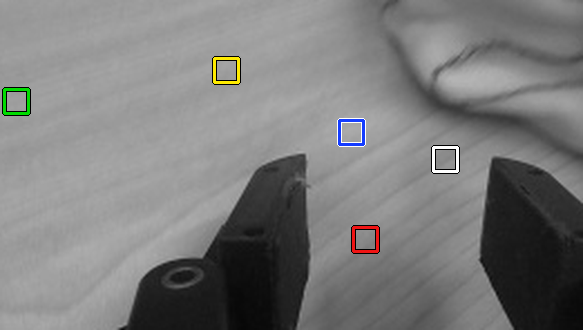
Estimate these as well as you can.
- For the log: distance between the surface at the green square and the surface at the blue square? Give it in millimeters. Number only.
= 100
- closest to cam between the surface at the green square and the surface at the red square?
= surface at the red square
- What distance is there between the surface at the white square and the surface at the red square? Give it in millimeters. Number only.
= 35
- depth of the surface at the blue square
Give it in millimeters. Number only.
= 142
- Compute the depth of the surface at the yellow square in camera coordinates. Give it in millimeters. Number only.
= 158
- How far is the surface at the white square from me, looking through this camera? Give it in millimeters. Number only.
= 135
